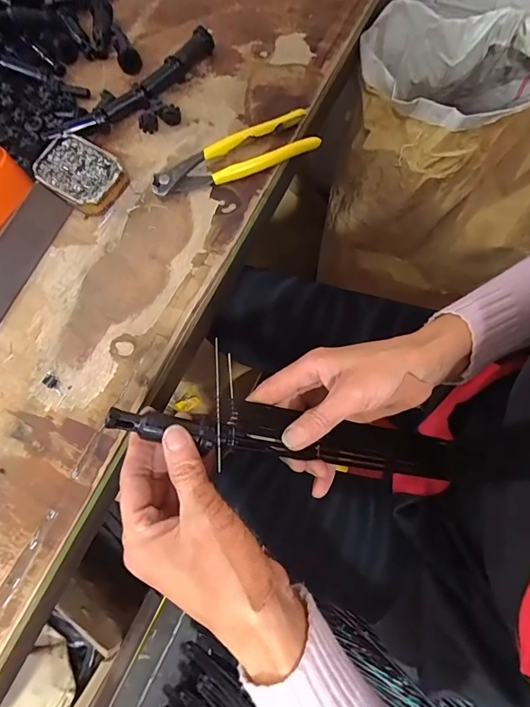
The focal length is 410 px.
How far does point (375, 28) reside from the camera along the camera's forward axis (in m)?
0.459

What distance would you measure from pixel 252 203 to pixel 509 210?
0.320 meters

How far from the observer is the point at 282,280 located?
18.13 inches

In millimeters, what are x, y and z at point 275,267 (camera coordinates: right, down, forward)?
(25, -214, 1033)

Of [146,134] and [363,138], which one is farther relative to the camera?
[363,138]

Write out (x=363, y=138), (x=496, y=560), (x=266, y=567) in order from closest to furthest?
1. (x=266, y=567)
2. (x=496, y=560)
3. (x=363, y=138)

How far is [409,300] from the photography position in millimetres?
681

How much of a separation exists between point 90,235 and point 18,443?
0.202 metres

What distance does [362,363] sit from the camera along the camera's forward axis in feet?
0.951

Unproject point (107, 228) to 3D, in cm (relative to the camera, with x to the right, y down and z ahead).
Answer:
(-15.4, -12.2, 40.3)

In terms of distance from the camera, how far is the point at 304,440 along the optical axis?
11.34 inches

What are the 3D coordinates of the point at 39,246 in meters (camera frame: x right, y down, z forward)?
(-0.222, -0.105, 0.408)

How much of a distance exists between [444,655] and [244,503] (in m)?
0.231

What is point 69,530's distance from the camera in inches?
13.01

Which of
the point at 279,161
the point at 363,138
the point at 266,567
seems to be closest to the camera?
the point at 266,567

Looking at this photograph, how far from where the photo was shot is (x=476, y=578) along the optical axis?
1.212 ft

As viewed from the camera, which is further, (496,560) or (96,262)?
(96,262)

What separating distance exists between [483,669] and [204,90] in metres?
0.610

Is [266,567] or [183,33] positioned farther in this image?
[183,33]

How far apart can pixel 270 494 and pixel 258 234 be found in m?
0.714

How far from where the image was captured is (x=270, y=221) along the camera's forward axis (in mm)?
949

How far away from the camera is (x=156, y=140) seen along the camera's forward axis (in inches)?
16.81

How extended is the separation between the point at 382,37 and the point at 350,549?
54.6 cm
